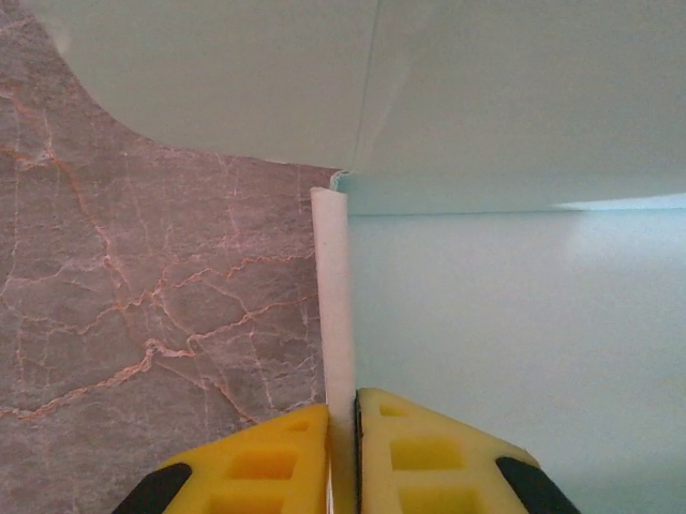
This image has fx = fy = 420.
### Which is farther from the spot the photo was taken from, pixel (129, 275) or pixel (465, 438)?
pixel (129, 275)

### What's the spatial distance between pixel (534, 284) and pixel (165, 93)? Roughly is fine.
128 millimetres

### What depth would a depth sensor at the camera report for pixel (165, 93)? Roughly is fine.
127 millimetres

